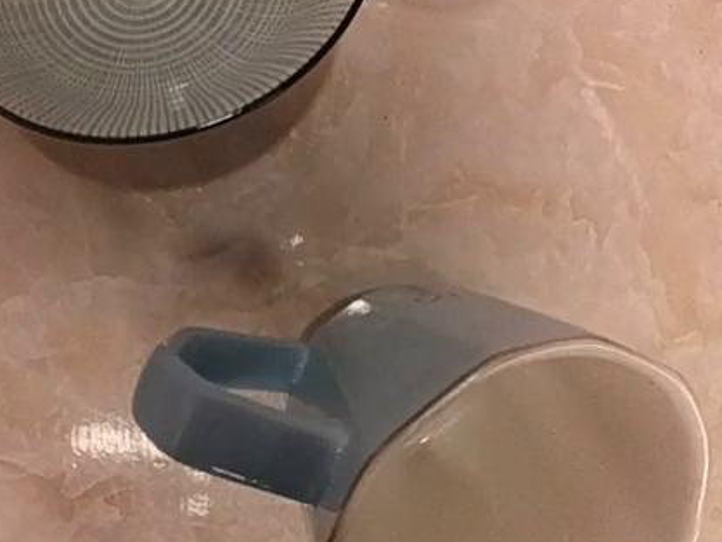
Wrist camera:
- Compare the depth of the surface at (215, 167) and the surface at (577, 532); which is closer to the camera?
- The surface at (577, 532).
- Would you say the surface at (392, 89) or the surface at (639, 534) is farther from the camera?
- The surface at (392, 89).
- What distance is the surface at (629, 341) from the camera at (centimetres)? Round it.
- 23 centimetres.
